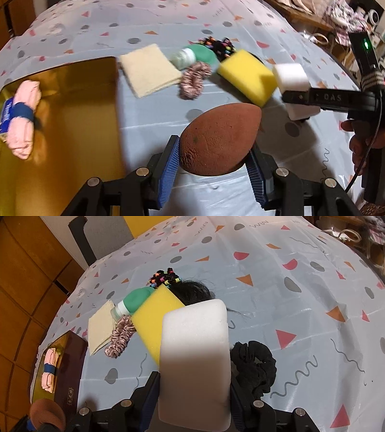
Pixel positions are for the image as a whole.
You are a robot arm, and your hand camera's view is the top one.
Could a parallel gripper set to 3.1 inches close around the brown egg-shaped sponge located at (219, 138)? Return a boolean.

True

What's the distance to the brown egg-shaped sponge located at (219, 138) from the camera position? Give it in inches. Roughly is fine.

4 inches.

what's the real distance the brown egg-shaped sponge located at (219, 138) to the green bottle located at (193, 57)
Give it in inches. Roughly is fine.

9 inches.

